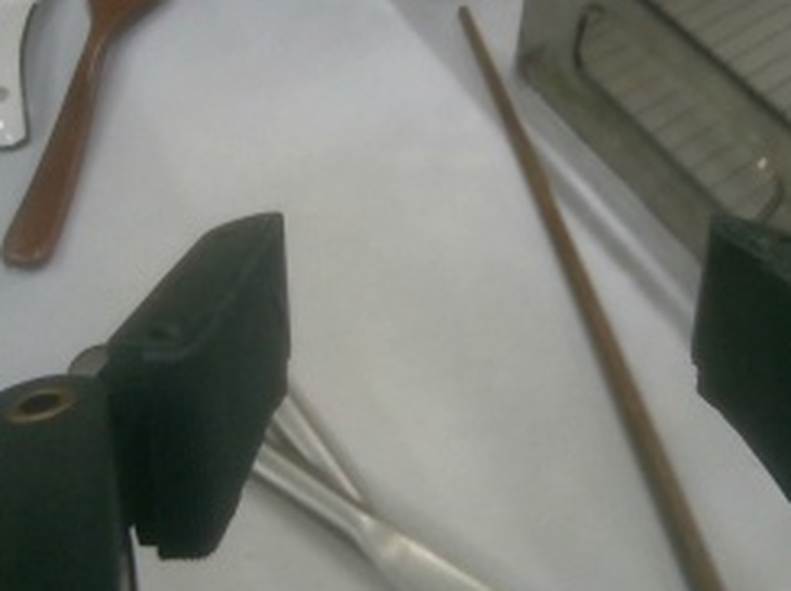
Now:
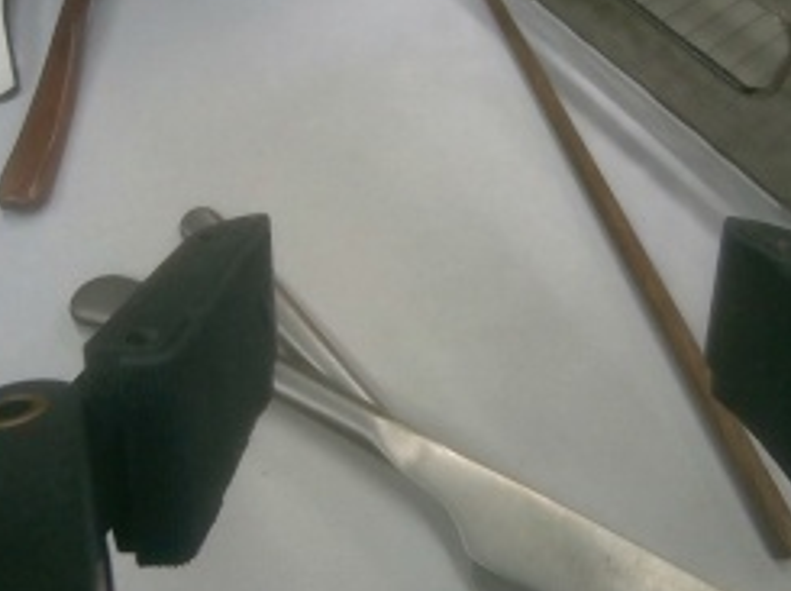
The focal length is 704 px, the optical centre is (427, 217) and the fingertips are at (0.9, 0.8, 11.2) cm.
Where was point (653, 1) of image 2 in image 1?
[646, 111]
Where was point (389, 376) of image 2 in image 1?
[376, 470]
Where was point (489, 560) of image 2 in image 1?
out of view
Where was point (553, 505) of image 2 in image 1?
out of view
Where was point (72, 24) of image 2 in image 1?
[88, 80]
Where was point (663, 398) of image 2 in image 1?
[633, 510]
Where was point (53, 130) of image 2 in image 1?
[61, 191]
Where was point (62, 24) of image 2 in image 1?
[78, 79]
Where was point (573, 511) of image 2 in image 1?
out of view
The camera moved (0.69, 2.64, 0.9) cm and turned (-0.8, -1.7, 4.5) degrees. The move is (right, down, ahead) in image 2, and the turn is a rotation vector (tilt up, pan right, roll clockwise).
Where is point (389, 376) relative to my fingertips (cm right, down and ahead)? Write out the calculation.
Match in image 1: (376, 470)
Lens distortion: small
Corrected for the turn = (376, 470) rotated by (0.8, 1.7, -4.5) degrees = (417, 461)
Shift in y = 461 − 376 = 85 px
Pixels from centre = 461 − 217 = 244 px
Depth = (focal length × move down − pixels from centre × move ahead) ÷ shift = (704 × 2.64 − 244 × 0.9) ÷ 85 = (1858.56 − 219.6) ÷ 85 = 1638.96 ÷ 85 = 19.3 cm
Right of the camera = (x − centre x) × depth ÷ focal length = (389 − 427) × 19.3 ÷ 704 = -1.0 cm
Down from the camera = (y − centre y) × depth ÷ focal length = (376 − 217) × 19.3 ÷ 704 = 4.4 cm
Offset = (right, down, depth) − fingertips = (-1.0, 4.4, 19.3) − (0.9, 0.8, 11.2) = (-1.9, 3.6, 8.1) cm
Is that point where the fingertips would close? no
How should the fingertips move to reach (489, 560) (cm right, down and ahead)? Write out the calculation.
Match in image 1: out of view, so can't triangulate
Estimated depth ≈ 16.1 cm
Right of the camera = (x − centre x) × depth ÷ focal length = (489 − 427) × 16.1 ÷ 704 = 1.4 cm
Down from the camera = (y − centre y) × depth ÷ focal length = (560 − 217) × 16.1 ÷ 704 = 7.8 cm
Offset = (right, down, depth) − fingertips = (1.4, 7.8, 16.1) − (0.9, 0.8, 11.2) = (0.5, 7.0, 4.9) cm
Is that point where the fingertips would close? no
